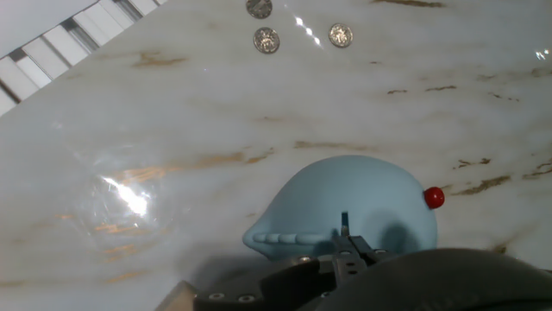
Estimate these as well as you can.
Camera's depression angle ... 71°
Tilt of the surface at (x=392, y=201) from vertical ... 75°
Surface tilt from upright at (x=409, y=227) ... 83°
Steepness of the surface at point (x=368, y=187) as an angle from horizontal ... 34°
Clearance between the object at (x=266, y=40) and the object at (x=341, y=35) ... 5.1 centimeters
